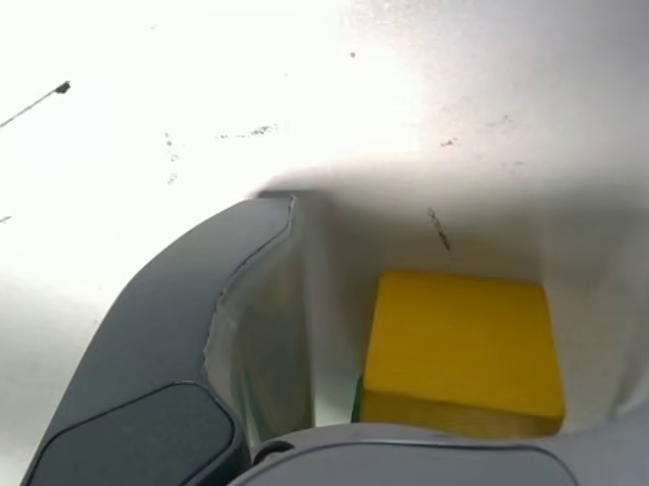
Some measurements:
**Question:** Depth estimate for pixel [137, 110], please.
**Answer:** ~13.0 centimeters

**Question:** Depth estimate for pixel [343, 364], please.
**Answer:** ~17.0 centimeters

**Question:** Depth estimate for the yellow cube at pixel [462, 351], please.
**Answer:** ~11.9 centimeters

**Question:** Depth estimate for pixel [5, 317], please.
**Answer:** ~18.7 centimeters

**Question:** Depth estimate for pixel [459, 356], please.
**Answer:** ~11.7 centimeters

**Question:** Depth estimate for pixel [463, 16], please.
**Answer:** ~10.7 centimeters

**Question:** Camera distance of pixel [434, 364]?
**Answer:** ~11.6 centimeters

